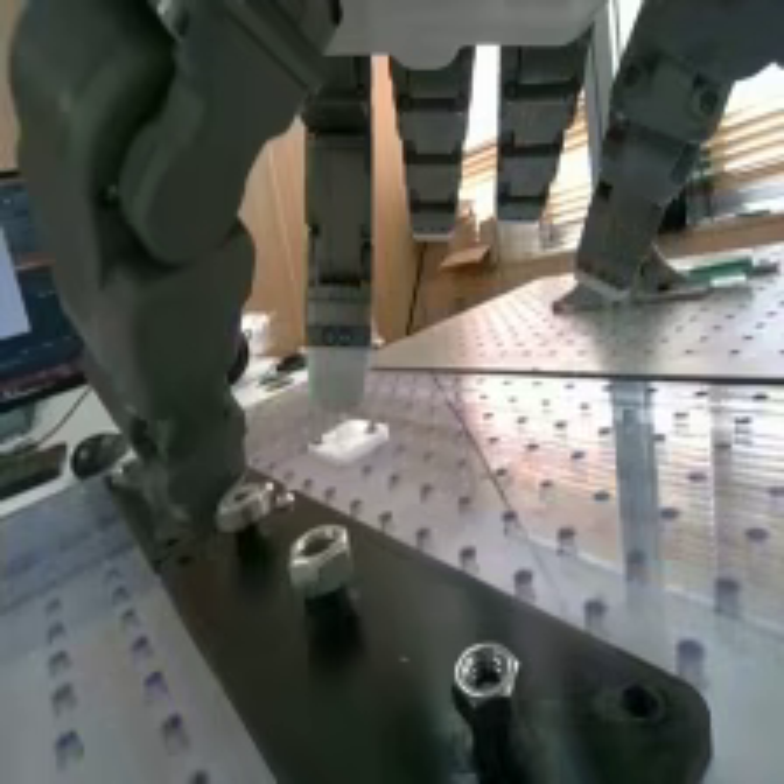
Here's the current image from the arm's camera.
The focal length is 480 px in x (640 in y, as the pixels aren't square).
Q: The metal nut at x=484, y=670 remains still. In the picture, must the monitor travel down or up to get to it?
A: down
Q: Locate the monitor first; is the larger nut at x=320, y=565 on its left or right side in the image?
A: right
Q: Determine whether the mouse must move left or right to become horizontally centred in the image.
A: right
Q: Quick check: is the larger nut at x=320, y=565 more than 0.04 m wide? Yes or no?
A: no
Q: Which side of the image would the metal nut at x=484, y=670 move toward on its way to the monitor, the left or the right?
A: left
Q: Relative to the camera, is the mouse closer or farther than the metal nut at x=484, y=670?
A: farther
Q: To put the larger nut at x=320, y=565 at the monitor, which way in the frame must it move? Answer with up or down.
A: up
